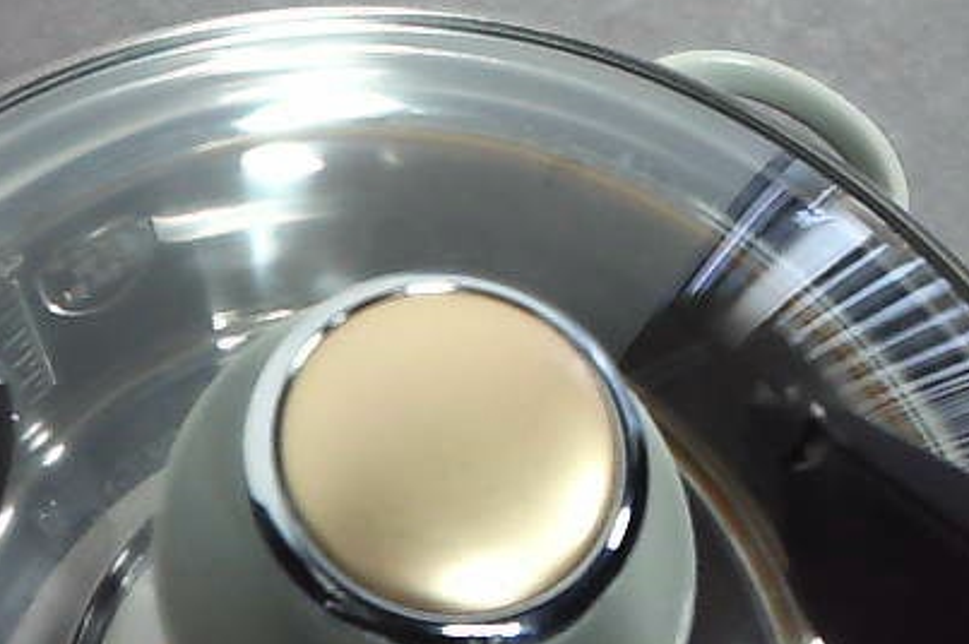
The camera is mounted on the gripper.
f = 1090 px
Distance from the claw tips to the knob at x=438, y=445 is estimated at 0.9cm.
